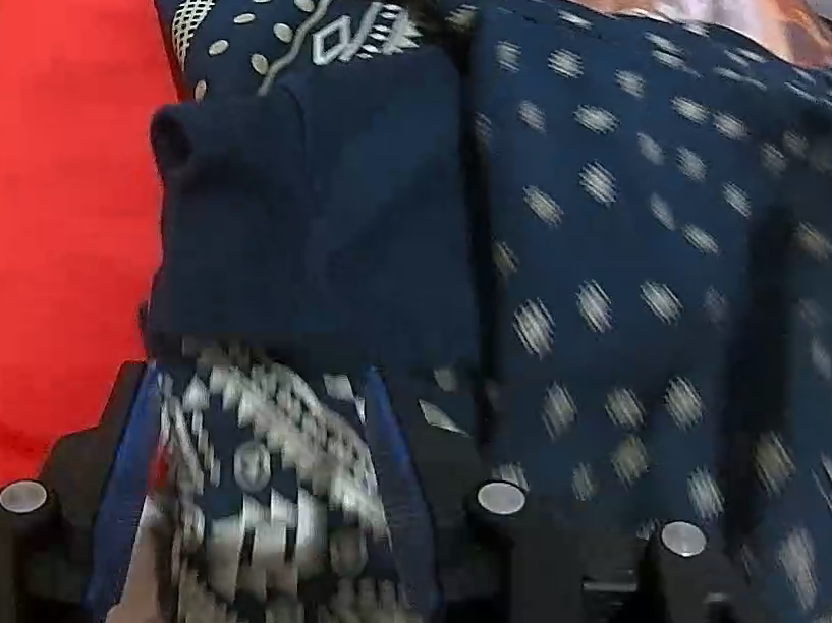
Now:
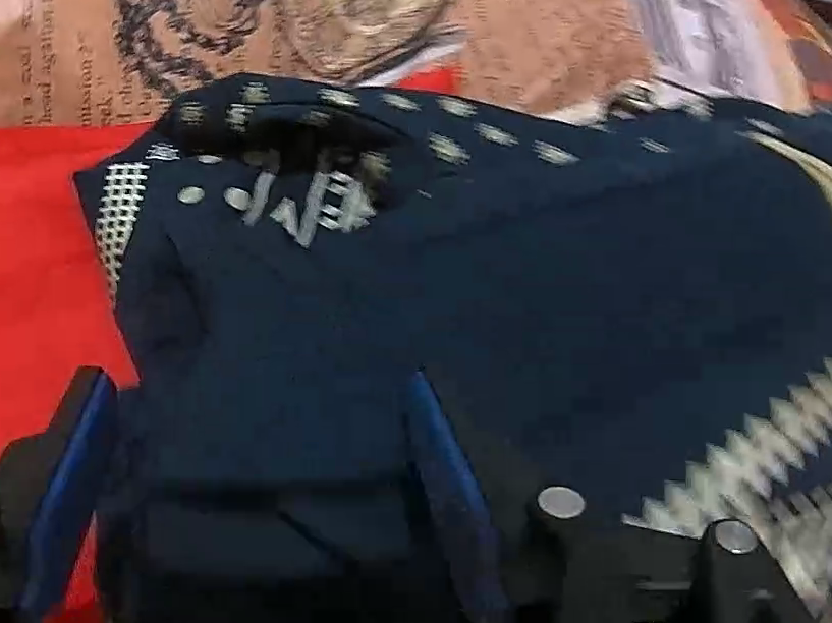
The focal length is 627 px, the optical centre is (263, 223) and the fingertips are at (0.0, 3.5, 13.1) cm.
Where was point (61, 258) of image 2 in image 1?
[133, 63]
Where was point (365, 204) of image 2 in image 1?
[410, 28]
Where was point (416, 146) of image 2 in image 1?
out of view
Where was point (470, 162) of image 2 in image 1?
[508, 1]
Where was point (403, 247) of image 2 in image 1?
[436, 78]
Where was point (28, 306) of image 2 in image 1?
[97, 103]
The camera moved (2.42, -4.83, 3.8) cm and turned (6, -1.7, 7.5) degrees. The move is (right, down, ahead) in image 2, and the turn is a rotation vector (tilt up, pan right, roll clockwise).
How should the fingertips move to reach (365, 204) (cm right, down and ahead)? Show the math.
Match in image 1: (410, 28)
Lens distortion: too large to triangulate
Depth by eye ≈ 19.5 cm
Right of the camera = (x − centre x) × depth / focal length = (365 − 263) × 19.5 / 627 = 3.2 cm
Down from the camera = (y − centre y) × depth / focal length = (204 − 223) × 19.5 / 627 = -0.6 cm
From the fingertips = (right, down, depth) − fingertips = (3.2, -0.6, 19.5) − (0.0, 3.5, 13.1) = (3.2, -4.1, 6.4) cm
Between the fingers? no
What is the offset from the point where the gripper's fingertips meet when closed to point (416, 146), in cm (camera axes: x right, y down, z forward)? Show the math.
Match in image 1: out of view, so can't triangulate
Depth by eye ≈ 18.8 cm
Right of the camera = (x − centre x) × depth / focal length = (416 − 263) × 18.8 / 627 = 4.6 cm
Down from the camera = (y − centre y) × depth / focal length = (146 − 223) × 18.8 / 627 = -2.3 cm
From the fingertips = (right, down, depth) − fingertips = (4.6, -2.3, 18.8) − (0.0, 3.5, 13.1) = (4.6, -5.8, 5.7) cm
Between the fingers? no
